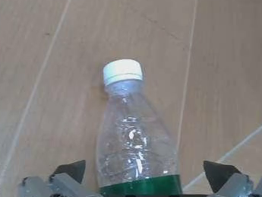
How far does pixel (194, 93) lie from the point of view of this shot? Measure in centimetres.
around 32.5 cm
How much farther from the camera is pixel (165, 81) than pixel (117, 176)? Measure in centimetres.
around 10.2 cm
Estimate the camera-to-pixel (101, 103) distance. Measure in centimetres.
around 27.2 cm
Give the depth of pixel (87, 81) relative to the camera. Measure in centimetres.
around 27.4 cm
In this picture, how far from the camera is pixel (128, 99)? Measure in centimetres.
around 24.4 cm
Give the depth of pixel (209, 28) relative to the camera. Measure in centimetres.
around 37.2 cm
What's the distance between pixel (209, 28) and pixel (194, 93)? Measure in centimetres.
around 9.9 cm
